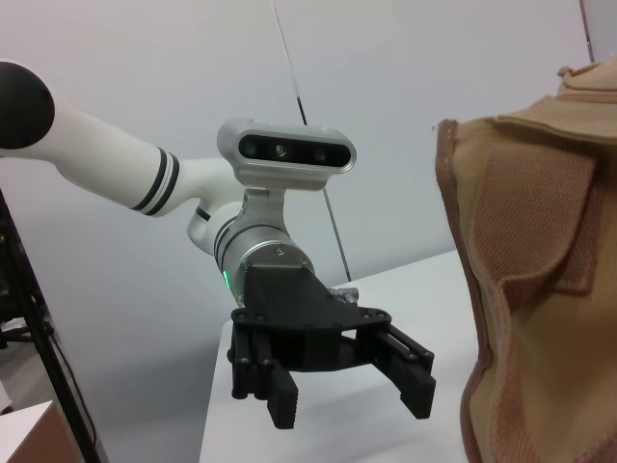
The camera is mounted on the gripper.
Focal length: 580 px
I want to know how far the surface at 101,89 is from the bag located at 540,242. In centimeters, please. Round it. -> 71 centimeters
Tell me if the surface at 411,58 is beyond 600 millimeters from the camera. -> yes
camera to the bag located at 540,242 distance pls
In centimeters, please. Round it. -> 24 centimeters
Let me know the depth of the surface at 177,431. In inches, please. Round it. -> 36 inches
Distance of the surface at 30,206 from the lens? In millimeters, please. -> 830 millimeters
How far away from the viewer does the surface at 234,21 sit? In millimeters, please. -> 797 millimeters
